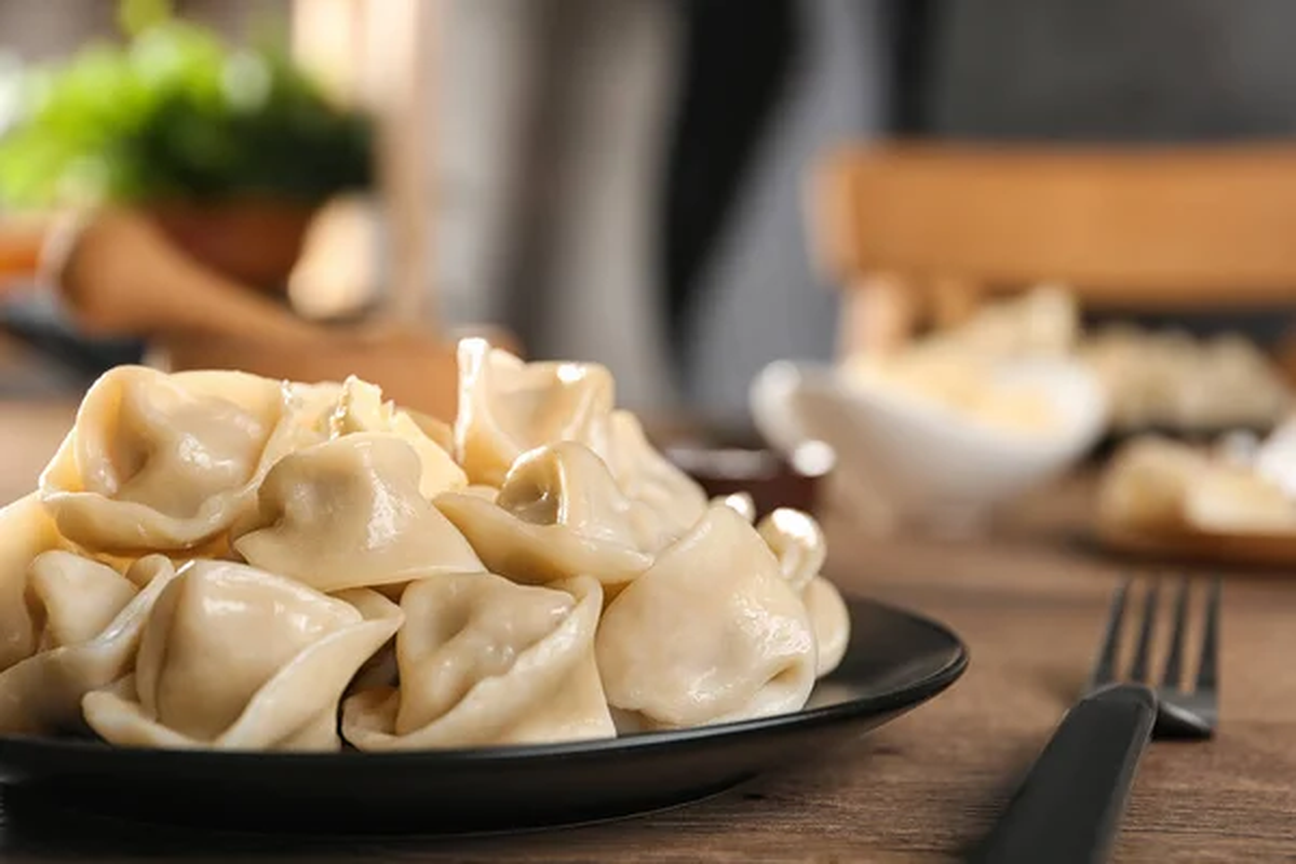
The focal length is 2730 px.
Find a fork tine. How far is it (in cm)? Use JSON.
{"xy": [1178, 640], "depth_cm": 55.7}
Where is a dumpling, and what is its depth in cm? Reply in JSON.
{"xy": [243, 664], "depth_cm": 43.5}
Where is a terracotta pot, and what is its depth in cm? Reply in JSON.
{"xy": [238, 236], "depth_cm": 136.4}
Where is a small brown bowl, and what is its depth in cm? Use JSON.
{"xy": [748, 467], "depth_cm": 71.7}
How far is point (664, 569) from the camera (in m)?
0.462
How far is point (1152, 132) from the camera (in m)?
1.733
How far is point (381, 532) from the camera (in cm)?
45.1
